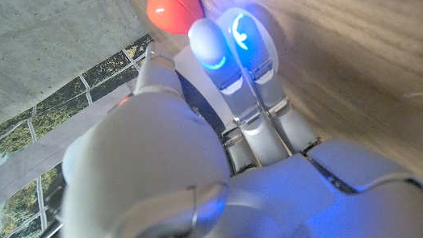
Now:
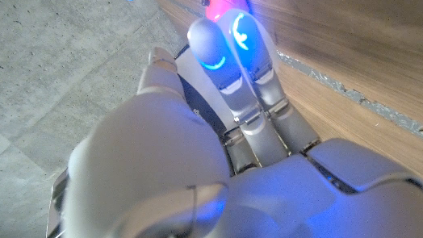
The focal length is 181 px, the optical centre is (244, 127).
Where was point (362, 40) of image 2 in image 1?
[315, 82]
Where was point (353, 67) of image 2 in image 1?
[305, 107]
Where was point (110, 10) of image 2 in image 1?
out of view
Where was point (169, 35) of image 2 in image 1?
[127, 19]
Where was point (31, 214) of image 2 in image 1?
out of view
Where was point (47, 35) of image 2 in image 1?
out of view
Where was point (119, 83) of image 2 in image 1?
[49, 58]
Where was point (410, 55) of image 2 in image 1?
[360, 111]
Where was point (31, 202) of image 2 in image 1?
out of view
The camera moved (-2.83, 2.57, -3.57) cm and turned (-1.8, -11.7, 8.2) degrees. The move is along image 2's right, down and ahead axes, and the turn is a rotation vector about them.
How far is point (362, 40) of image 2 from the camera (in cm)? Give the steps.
In image 1: (315, 82)
Lens distortion: small, but non-square pixels can throw off triangulation
Depth by eye ≈ 17.0 cm
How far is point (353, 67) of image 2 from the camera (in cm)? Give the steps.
In image 1: (305, 107)
Lens distortion: small, but non-square pixels can throw off triangulation
Depth by eye ≈ 19.8 cm
